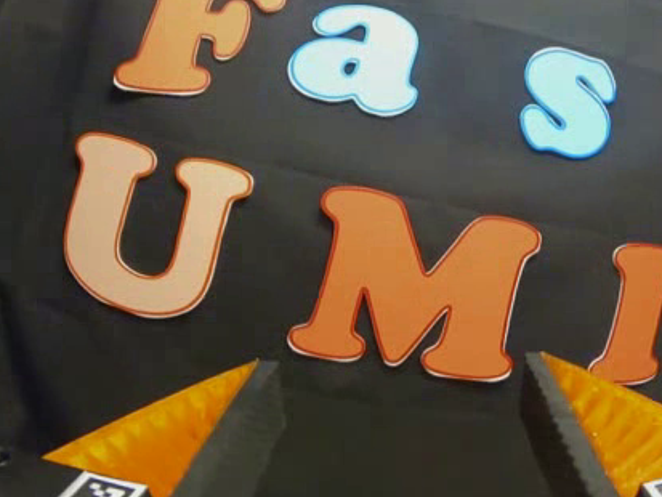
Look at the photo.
distance from the spot at (476, 332) to the spot at (500, 276) in inches? Digits only.
Answer: 3.4
From the camera, how far is the spot at (646, 257) in inches? Digits only.
Answer: 23.6
Say the depth of the spot at (476, 332). Answer in inches. Digits only.
Answer: 24.0
How far is the spot at (185, 278) from where the picture was taken in inches? Digits only.
Answer: 24.0
